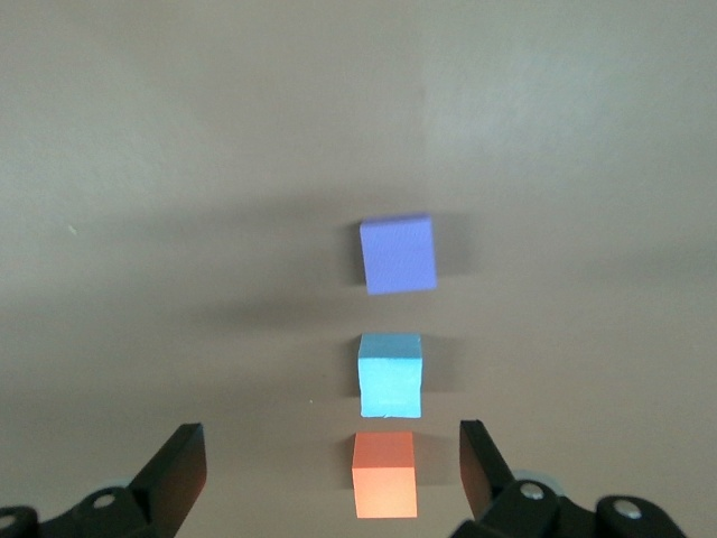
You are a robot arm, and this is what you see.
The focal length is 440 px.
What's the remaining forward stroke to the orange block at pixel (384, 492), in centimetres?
25 cm
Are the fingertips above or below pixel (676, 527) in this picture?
Above
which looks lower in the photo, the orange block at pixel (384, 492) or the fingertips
The orange block at pixel (384, 492)
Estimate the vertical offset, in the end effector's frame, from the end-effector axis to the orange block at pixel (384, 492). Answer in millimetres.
Down by 193 mm
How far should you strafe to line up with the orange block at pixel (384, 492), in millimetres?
Right by 37 mm
